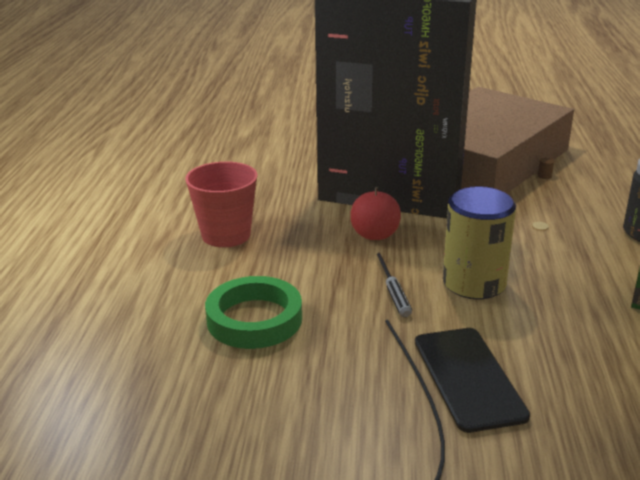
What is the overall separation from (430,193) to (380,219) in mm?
110

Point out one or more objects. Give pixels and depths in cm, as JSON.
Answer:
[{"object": "screwdriver", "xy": [396, 291], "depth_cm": 90.7}, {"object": "phone", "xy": [471, 380], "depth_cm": 78.1}]

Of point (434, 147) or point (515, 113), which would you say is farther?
point (515, 113)

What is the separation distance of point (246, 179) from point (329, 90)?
15.9 cm

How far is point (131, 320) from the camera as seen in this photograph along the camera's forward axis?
889 millimetres

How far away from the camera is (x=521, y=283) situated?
3.098 feet

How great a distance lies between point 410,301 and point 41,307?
419mm

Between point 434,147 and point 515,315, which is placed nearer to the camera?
point 515,315

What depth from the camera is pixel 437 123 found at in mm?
1023

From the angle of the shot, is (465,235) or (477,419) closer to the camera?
(477,419)

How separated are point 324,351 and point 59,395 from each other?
26.6 centimetres

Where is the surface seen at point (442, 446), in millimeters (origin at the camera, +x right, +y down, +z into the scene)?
(108, 182, 710)

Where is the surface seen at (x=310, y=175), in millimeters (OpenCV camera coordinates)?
(-14, -97, 1209)

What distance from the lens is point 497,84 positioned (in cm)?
155.7

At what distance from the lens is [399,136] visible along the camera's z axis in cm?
104.9

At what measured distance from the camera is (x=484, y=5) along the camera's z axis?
2.098 meters

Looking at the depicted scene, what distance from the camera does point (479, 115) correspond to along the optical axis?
1.224m

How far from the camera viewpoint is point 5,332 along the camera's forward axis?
2.862 ft
